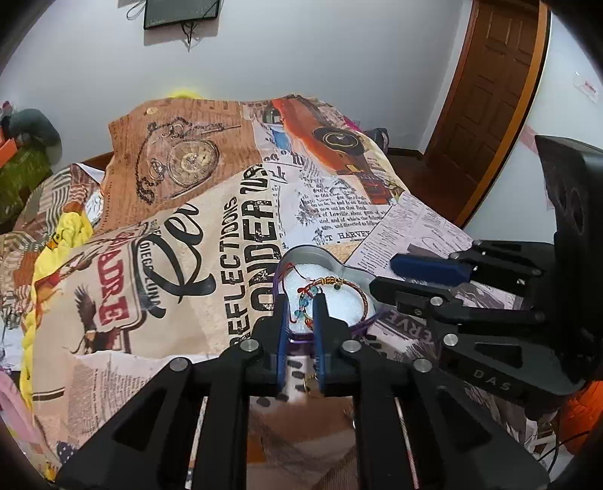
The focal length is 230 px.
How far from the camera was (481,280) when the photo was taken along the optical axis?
12.0 centimetres

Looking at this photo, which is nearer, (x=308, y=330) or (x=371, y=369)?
(x=371, y=369)

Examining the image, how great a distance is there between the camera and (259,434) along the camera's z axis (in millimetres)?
119

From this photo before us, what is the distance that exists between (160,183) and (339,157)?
0.467 meters

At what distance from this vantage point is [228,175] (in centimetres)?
44.8

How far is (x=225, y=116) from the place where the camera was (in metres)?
0.570

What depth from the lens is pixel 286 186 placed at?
0.334m

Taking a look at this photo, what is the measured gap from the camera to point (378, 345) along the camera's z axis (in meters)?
0.182

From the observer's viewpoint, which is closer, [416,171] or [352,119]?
[352,119]

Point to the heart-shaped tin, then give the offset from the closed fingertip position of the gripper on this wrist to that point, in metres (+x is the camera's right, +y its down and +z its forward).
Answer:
(320,260), offset (0.019, -0.017, 0.096)

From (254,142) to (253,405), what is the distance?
503 mm

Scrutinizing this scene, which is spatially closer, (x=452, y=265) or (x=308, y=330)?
(x=452, y=265)

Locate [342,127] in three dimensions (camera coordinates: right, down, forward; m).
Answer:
(0.131, -0.369, 0.672)

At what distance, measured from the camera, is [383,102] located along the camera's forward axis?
4.944ft

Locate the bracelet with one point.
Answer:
[332, 298]

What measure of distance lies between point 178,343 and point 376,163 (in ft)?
2.089

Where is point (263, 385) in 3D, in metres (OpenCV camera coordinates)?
(-0.013, 0.047, 0.065)

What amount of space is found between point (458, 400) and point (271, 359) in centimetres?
6.4

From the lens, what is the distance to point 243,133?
51.0 centimetres
